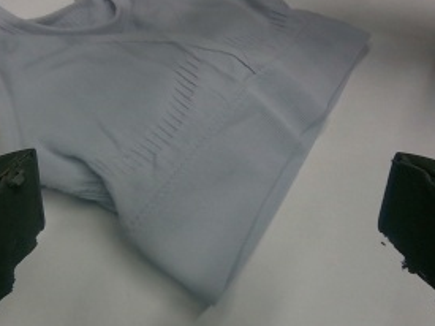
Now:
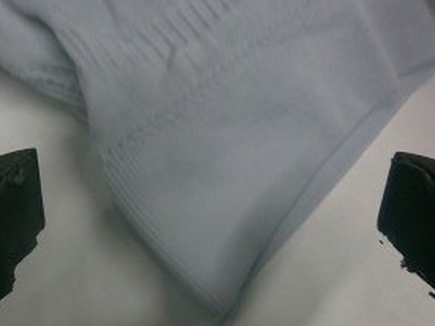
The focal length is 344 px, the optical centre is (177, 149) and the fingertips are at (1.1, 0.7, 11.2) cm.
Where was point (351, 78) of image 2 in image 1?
[269, 142]
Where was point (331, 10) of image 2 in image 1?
[243, 107]
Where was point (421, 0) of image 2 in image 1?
[300, 84]
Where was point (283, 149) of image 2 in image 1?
[236, 197]
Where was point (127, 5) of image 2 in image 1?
[121, 136]
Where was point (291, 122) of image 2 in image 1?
[236, 179]
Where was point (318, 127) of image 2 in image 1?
[255, 178]
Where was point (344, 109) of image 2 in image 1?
[269, 163]
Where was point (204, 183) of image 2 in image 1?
[191, 228]
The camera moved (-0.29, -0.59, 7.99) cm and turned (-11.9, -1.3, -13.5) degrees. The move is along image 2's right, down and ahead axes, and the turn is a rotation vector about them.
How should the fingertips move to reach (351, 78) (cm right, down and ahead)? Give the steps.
Match in image 1: (269, 142)
Lens distortion: small
Without the rotation = (269, 142) rotated by (11.9, 1.3, 13.5) degrees = (287, 93)
Shift in x = 287 − 351 = -64 px
Pixels from centre = 287 − 177 = 110 px
Depth = (focal length × move right − pixels from centre × move ahead) / shift = (344 × (-0.29) − 110 × 7.99) / (-64) = (-99.76 − 878.9) / (-64) = -978.66 / (-64) = 15.3 cm
Right of the camera ≈ 7.9 cm
Down from the camera ≈ -3.2 cm
From the fingertips = (right, down, depth) − fingertips = (7.9, -3.2, 15.3) − (1.1, 0.7, 11.2) = (6.8, -3.9, 4.1) cm
Would the fingertips close on that exact spot? no
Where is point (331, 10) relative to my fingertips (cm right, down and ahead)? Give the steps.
Match in image 1: (243, 107)
Lens distortion: small
Without the rotation = (243, 107) rotated by (11.9, 1.3, 13.5) degrees = (271, 51)
Shift in x = 271 − 331 = -60 px
Pixels from centre = 271 − 177 = 94 px
Depth = (focal length × move right − pixels from centre × move ahead) / shift = (344 × (-0.29) − 94 × 7.99) / (-60) = (-99.76 − 751.06) / (-60) = -850.82 / (-60) = 14.2 cm
Right of the camera = (x − centre x) × depth / focal length = (331 − 177) × 14.2 / 344 = 6.4 cm
Down from the camera = (y − centre y) × depth / focal length = (10 − 149) × 14.2 / 344 = -5.7 cm
From the fingertips = (right, down, depth) − fingertips = (6.4, -5.7, 14.2) − (1.1, 0.7, 11.2) = (5.3, -6.4, 3.0) cm
Would the fingertips close on that exact spot? no
